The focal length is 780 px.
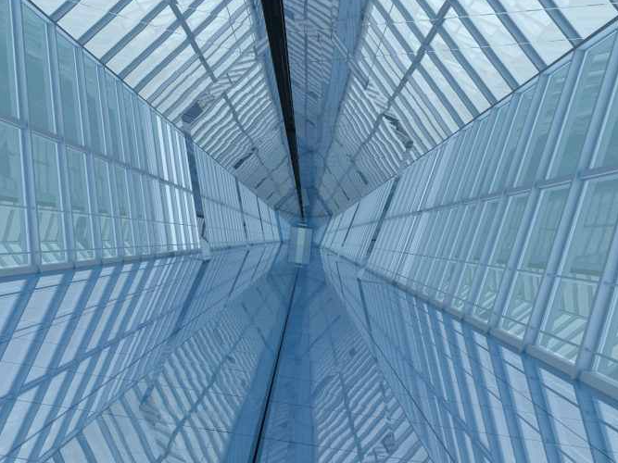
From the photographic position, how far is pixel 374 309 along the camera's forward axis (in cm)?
1440

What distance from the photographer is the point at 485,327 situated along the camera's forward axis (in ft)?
43.2

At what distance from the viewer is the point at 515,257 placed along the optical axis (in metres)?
12.8

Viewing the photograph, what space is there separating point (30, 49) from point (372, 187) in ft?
66.2

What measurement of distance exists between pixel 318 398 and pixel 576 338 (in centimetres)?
2143

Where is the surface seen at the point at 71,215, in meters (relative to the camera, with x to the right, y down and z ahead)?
(-4.35, -0.26, 14.78)

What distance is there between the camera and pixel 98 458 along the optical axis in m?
3.78

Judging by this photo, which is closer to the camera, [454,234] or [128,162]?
[454,234]

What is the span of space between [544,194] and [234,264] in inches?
395

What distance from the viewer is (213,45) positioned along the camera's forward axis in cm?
1228

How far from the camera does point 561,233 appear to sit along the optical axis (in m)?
10.8

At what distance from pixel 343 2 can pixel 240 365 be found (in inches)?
170

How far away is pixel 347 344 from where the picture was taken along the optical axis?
9.10m

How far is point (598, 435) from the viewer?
6.00 meters

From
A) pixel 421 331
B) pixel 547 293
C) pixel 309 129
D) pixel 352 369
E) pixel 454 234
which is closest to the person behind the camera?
pixel 352 369

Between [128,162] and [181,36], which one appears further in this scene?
[128,162]

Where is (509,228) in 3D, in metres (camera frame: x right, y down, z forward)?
(6.20, -0.21, 26.08)

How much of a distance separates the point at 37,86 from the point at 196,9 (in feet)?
76.6

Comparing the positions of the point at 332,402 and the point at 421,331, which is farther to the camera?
the point at 421,331

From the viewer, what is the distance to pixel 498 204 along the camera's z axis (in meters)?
14.8

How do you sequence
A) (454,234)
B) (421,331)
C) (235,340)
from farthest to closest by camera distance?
(454,234) > (421,331) > (235,340)

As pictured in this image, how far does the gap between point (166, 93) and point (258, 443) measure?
17.0 m

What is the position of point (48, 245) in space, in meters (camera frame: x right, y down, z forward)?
(-9.13, 0.53, 28.47)
